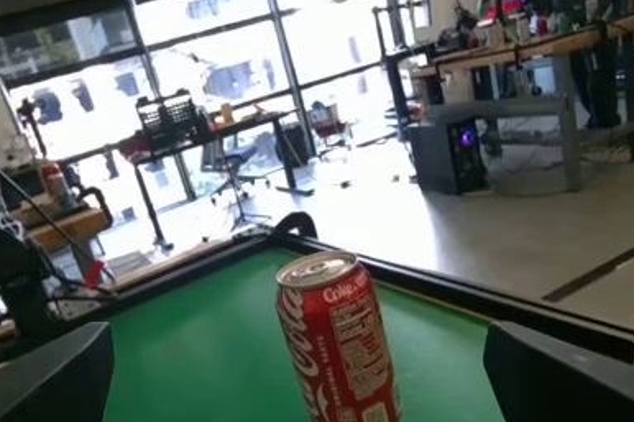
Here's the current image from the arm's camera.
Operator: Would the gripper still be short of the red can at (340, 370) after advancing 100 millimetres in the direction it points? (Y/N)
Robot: Y
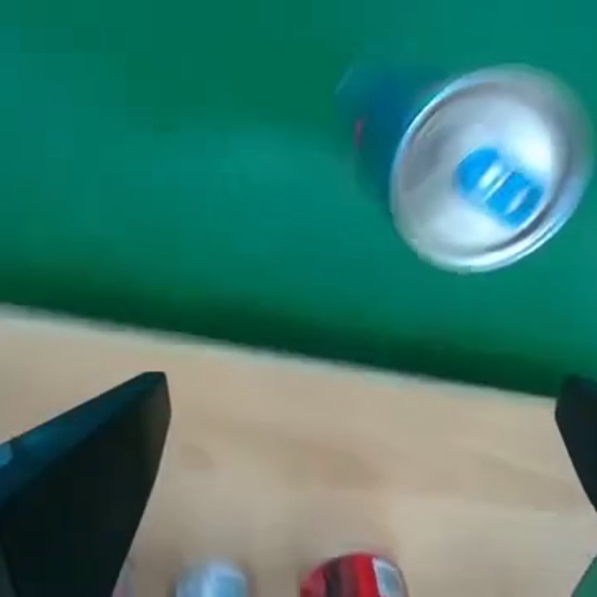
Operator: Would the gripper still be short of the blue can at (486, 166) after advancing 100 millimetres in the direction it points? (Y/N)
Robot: N
